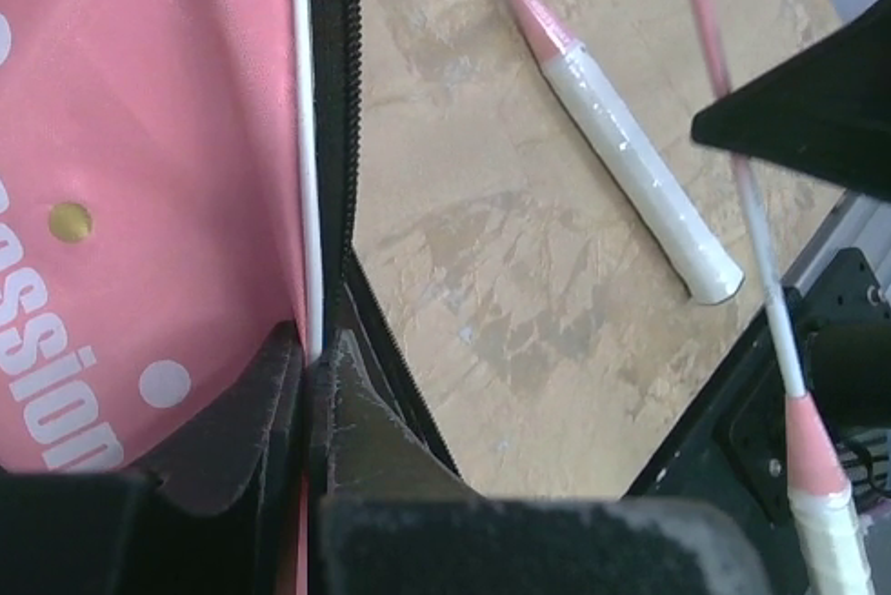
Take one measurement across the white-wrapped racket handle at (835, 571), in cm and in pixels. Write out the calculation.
True size ≈ 2.5 cm
Opposite edges: (811, 578), (867, 564)
Size in pixels = sqrt((867 - 811)^2 + (578 - 564)^2) = 58 px
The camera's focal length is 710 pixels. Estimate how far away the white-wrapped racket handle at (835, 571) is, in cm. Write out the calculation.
Distance from the camera = focal length * true size / size in pixels = 710 * 2.5 / 58 = 30.6 cm
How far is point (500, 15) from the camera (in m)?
0.370
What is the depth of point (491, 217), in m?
0.345
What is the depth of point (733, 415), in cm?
39.4
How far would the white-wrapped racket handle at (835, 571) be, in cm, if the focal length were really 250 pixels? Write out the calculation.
Distance from the camera = focal length * true size / size in pixels = 250 * 2.5 / 58 = 10.8 cm
